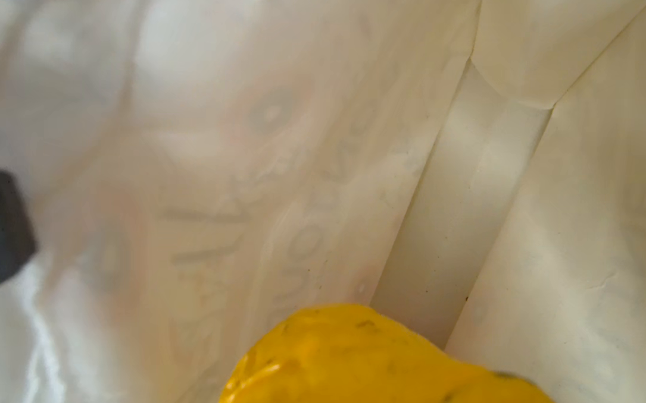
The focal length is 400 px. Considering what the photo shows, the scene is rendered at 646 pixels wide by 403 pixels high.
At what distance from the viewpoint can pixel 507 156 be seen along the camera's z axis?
0.852 ft

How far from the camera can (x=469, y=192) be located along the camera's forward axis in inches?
10.55

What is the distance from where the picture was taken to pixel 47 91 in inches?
2.46

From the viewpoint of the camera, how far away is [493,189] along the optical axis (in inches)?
10.32
